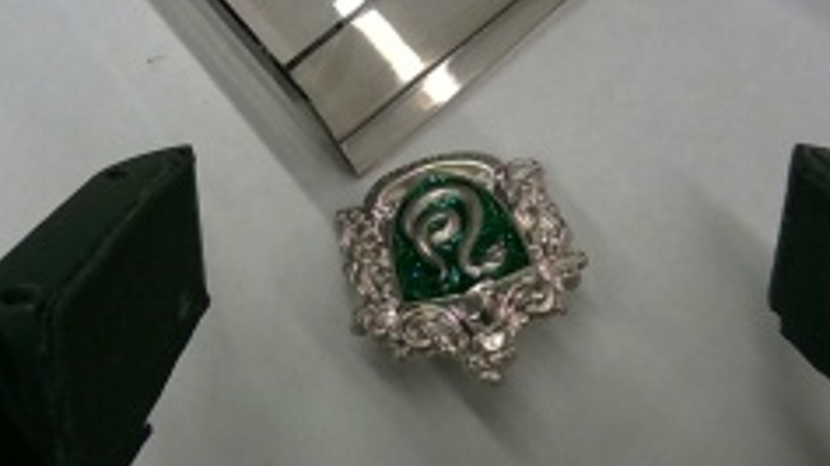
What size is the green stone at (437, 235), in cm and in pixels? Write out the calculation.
Actual size ~ 1.8 cm
Opposite edges: (394, 250), (510, 212)
Size in the image = sqrt((510 - 394)**2 + (250 - 212)**2) = 122 px
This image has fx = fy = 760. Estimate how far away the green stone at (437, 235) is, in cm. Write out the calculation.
Depth = focal length * actual size / size in the image = 760 * 1.8 / 122 = 11.2 cm
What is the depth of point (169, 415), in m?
0.11
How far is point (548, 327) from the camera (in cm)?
11.2
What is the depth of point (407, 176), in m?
0.12
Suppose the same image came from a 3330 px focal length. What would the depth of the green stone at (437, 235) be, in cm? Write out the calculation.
Depth = focal length * actual size / size in the image = 3330 * 1.8 / 122 = 49.1 cm
